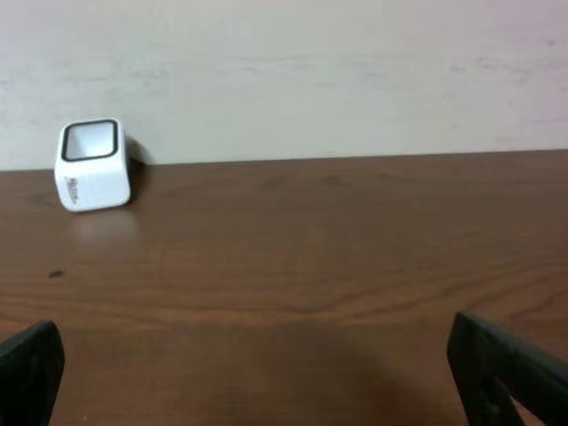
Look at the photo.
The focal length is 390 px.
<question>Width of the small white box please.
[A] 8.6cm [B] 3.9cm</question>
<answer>[A]</answer>
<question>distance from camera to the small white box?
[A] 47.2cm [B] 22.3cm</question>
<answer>[A]</answer>
